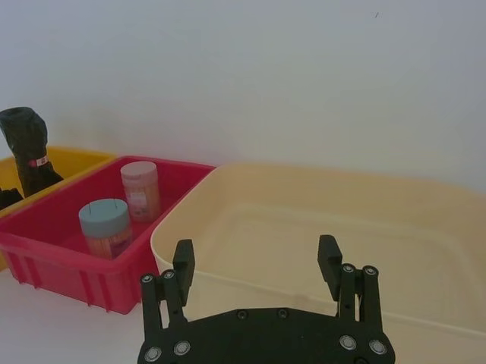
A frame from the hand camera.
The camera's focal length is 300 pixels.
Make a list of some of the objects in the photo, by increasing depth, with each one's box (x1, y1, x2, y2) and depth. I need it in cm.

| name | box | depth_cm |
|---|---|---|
| red plastic bin | [0, 156, 214, 314] | 28.9 |
| jar with blue lid | [79, 199, 132, 259] | 30.5 |
| black plastic bag | [0, 107, 62, 197] | 40.0 |
| jar with pink lid | [121, 161, 161, 222] | 41.0 |
| beige plastic bin | [152, 164, 486, 364] | 43.1 |
| yellow plastic bin | [0, 147, 115, 271] | 53.3 |

